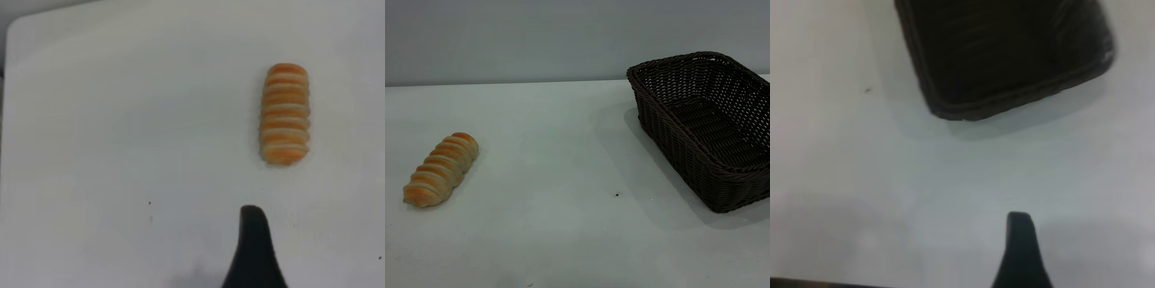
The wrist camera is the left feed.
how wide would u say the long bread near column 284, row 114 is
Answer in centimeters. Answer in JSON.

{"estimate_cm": 6.3}

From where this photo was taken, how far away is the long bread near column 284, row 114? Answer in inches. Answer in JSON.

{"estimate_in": 19.2}

